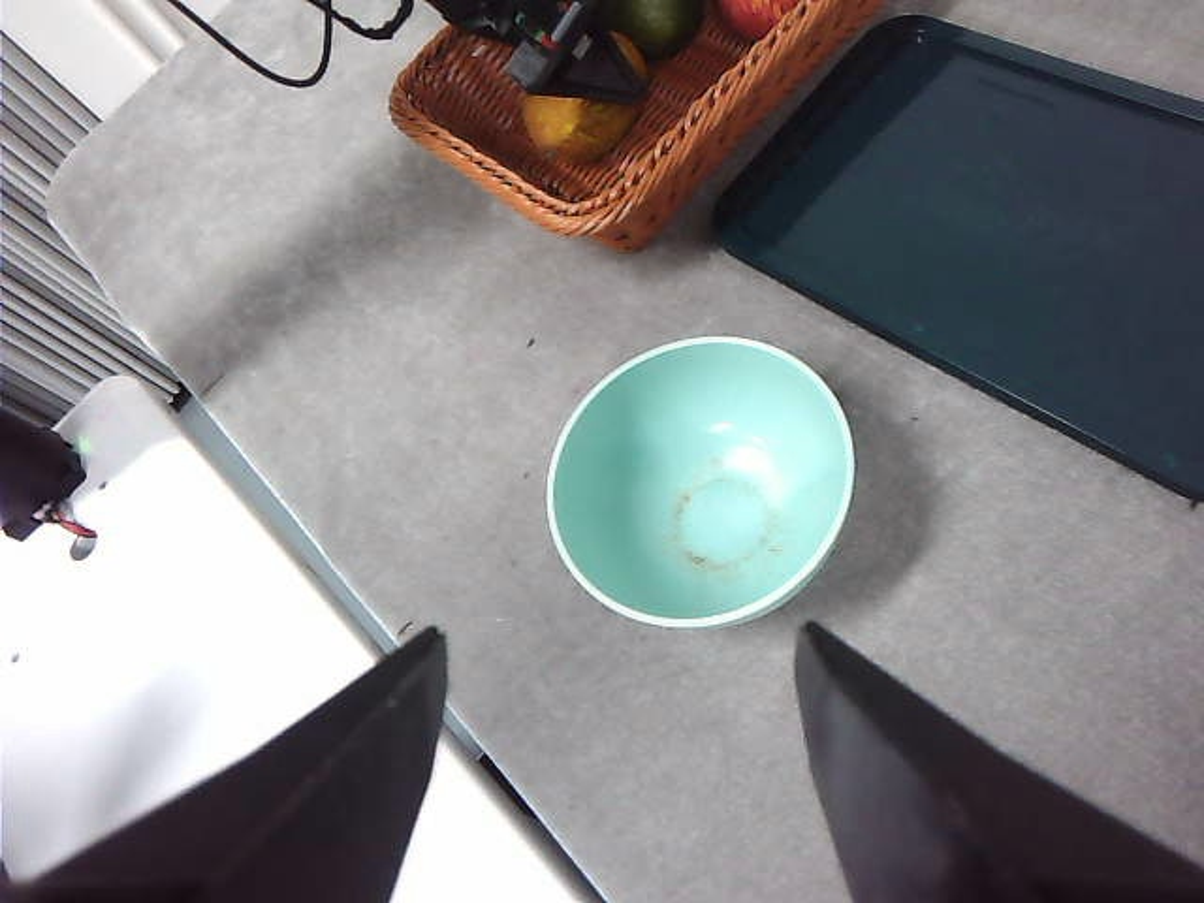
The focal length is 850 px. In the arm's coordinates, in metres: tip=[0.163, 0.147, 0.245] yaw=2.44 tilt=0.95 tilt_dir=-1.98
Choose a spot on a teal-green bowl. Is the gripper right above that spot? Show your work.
Teal-green bowl: at (700, 480)
Where the gripper would land: (839, 825)
Gap right in the image ≈ -0.043 m
Gap up in the image ≈ 0.142 m
Image right, in the arm's axes = (cos(yaw), sin(yaw)) = (cos(2.44), sin(2.44)) = (-0.764, 0.645)
Image up, in the arm's axes = (-sin(yaw), cos(yaw)) = (-0.645, -0.764)
Move = gap right × image right + gap up × image up = -0.043 × (-0.764, 0.645) + 0.142 × (-0.645, -0.764) = (-0.059, -0.136) m
New position = tip + move = (0.163, 0.147) + (-0.059, -0.136) = (0.104, 0.011) m
Length of the move = √((-0.059)² + (-0.136)²) = 0.148 m
Lined up (within 0.02 m)? 0.148 ≥ 0.02, so no
